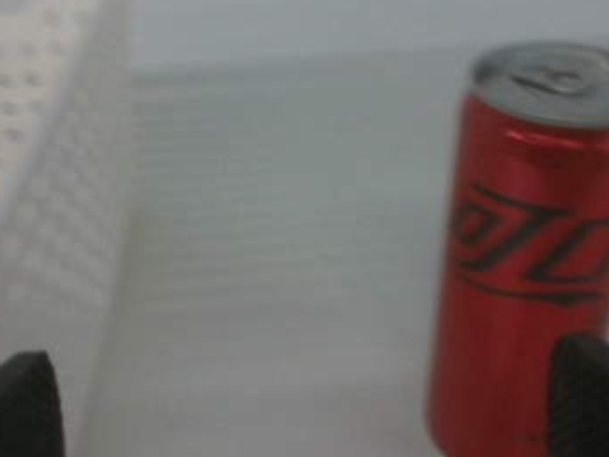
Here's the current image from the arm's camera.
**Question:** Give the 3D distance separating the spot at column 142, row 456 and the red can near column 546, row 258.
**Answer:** 174 millimeters

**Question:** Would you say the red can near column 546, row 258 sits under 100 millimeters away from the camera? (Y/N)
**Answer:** N

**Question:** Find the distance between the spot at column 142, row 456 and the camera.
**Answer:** 313 millimeters

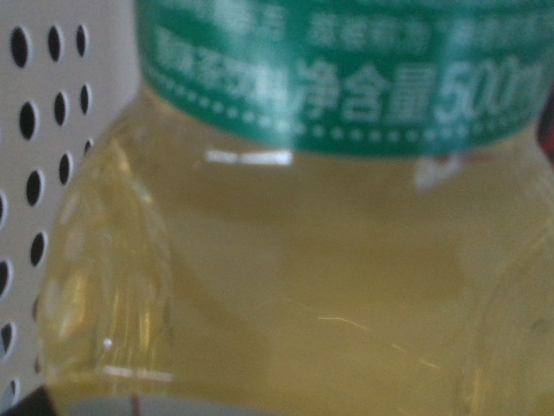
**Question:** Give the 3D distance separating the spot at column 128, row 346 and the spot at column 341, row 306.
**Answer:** 114 millimeters

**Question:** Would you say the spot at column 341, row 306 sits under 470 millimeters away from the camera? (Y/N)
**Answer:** Y

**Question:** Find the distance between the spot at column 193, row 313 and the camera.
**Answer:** 135 millimeters

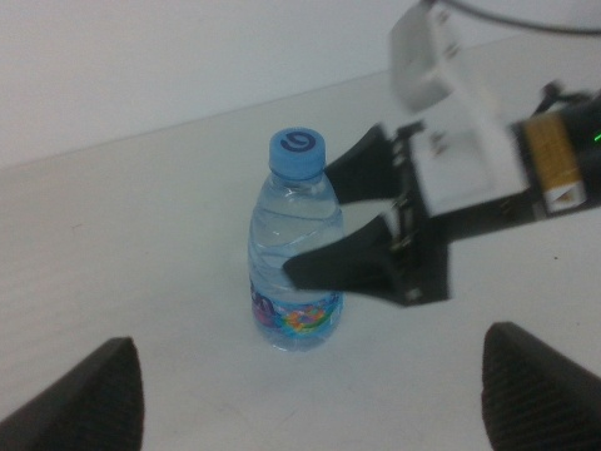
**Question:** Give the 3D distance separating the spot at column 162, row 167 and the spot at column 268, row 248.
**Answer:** 278 millimeters

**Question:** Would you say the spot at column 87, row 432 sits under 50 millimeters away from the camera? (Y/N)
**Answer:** N

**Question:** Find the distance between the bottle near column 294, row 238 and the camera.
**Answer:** 344 millimeters

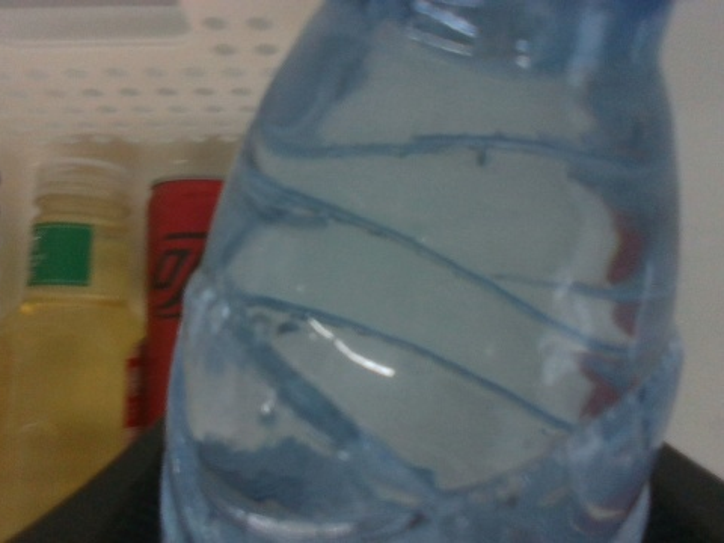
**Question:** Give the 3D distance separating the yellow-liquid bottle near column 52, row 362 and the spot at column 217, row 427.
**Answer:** 193 millimeters

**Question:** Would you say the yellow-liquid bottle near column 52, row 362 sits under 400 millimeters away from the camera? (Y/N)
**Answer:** Y

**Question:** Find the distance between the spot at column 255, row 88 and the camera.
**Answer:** 298 millimeters

